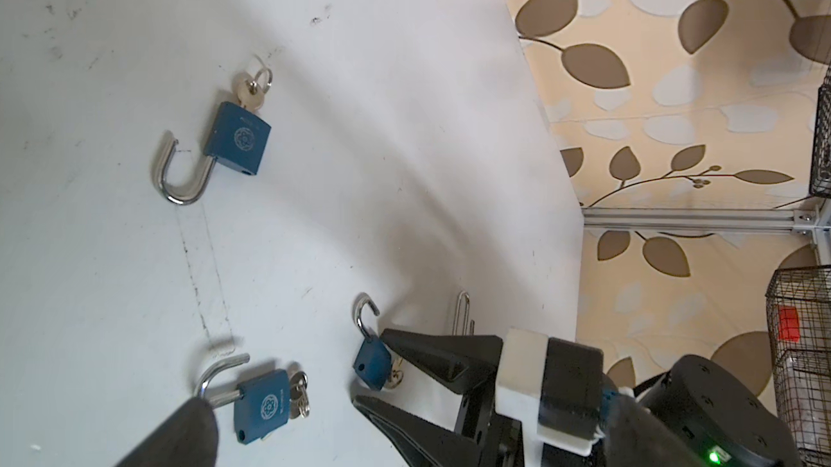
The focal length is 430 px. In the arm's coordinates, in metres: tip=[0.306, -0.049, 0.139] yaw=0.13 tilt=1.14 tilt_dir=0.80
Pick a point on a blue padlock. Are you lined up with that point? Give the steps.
Blue padlock: pixel (374, 362)
Spot straight below the gripper: (107, 353)
Offset right in the picture: about 0.153 m
Offset up in the picture: about -0.035 m
Picture right, in the arm's axes = (cos(yaw), sin(yaw)) = (cos(0.13), sin(0.13)) = (0.992, 0.130)
Picture up, in the arm's axes = (-sin(yaw), cos(yaw)) = (-0.130, 0.992)
Move = offset right * picture right + offset up * picture up = 0.153 * (0.992, 0.130) + (-0.035) * (-0.130, 0.992) = (0.156, -0.015) m
New position = tip + move = (0.306, -0.049) + (0.156, -0.015) = (0.462, -0.064) m
Distance to move = sqrt(0.156^2 + (-0.015)^2) = 0.157 m
Lined up (within 0.02 m)? 0.157 >= 0.02, so no
